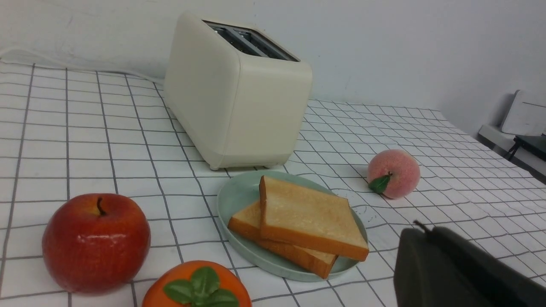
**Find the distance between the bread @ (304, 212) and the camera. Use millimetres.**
Roughly 422 millimetres from the viewpoint.

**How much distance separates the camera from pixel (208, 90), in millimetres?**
Looks like 479 millimetres.

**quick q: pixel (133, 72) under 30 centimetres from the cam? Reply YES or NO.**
NO.

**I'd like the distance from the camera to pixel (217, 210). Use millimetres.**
The depth is 423 millimetres.

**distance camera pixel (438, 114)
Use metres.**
1.101 metres.

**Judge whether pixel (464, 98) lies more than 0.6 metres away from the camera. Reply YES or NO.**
YES.

